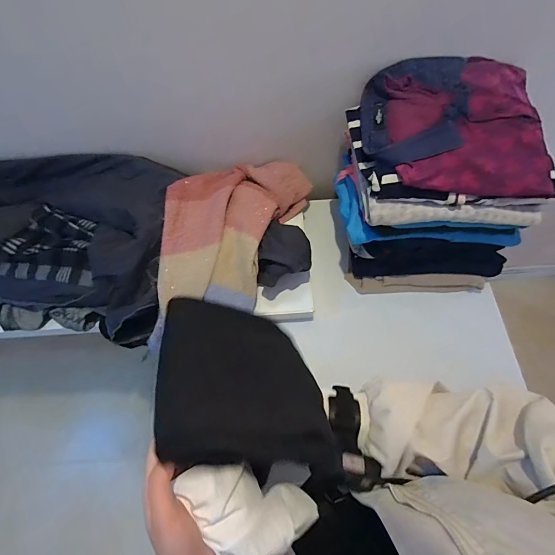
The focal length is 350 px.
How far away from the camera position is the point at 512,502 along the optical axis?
26.2 cm

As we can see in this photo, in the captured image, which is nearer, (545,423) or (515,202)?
(545,423)

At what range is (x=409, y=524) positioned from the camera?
263mm

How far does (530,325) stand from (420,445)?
1482mm

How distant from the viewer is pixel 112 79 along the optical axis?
77.5 cm

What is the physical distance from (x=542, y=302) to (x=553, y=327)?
0.358 feet

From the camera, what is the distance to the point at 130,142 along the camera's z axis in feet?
2.794

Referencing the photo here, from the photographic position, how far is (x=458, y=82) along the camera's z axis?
0.544m

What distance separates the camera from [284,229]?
66.9 cm

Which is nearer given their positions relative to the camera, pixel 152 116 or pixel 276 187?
pixel 276 187

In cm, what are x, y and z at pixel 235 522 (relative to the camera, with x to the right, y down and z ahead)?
(-3.9, 22.1, 32.5)

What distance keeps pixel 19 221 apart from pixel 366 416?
2.444ft

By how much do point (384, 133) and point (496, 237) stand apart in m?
0.284

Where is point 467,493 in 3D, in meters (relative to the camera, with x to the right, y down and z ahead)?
(0.151, 0.171, 0.292)

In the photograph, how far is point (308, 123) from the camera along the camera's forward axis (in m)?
0.840

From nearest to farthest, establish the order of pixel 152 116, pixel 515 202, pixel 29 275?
pixel 515 202 < pixel 29 275 < pixel 152 116

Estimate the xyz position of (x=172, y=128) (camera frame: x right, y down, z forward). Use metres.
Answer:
(-0.272, -0.386, 0.859)

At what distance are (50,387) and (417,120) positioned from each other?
166.7cm

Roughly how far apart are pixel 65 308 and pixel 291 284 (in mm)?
441

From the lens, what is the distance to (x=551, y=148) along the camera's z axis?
1839mm

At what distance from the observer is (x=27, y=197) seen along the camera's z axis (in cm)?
73.7

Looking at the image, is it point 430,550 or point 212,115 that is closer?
point 430,550

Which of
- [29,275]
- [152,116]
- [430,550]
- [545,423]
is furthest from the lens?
[152,116]
